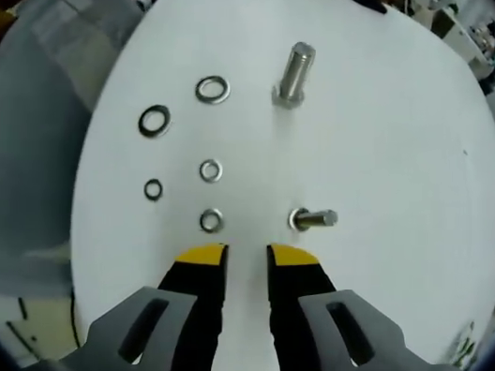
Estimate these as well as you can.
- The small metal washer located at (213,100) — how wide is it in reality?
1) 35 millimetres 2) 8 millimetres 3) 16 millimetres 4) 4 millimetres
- 1
